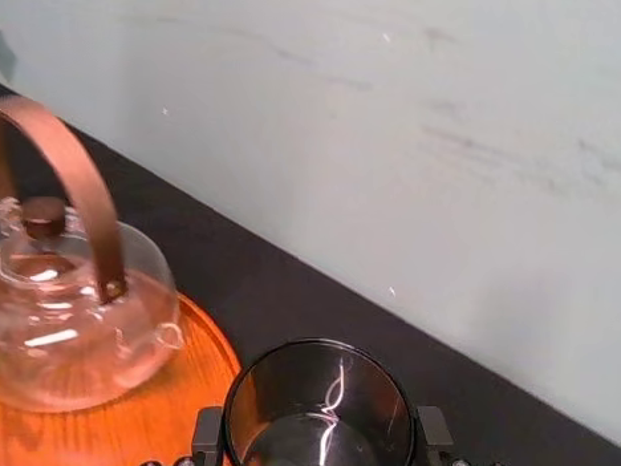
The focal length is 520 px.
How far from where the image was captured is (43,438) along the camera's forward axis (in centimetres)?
31.4

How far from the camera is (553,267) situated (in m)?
0.35

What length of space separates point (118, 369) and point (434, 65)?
27.8cm

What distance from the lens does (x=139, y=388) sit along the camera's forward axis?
353 millimetres

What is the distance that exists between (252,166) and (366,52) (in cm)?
16.6

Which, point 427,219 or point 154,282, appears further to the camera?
point 427,219

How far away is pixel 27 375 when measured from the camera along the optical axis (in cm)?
30.2

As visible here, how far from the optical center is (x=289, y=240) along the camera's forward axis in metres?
0.50

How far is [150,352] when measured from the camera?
31.9 cm

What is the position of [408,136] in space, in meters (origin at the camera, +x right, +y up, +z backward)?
(0.069, 0.069, -0.380)

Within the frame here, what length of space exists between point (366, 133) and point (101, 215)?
0.21 m

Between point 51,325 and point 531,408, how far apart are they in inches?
13.09

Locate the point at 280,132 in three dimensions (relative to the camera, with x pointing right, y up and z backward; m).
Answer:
(-0.026, 0.086, -0.455)

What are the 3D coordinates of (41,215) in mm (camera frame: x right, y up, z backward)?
(-158, 10, -304)

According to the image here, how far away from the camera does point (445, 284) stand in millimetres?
408

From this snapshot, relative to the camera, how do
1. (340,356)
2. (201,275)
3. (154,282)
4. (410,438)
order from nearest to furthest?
(410,438), (340,356), (154,282), (201,275)

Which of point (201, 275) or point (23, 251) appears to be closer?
point (23, 251)

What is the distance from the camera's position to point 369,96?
15.24 inches

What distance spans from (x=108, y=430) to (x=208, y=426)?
19.6 cm

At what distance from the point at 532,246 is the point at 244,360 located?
22.0 cm

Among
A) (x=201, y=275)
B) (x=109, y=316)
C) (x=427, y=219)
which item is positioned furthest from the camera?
(x=201, y=275)

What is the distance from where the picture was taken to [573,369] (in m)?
0.37

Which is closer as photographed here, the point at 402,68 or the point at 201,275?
the point at 402,68
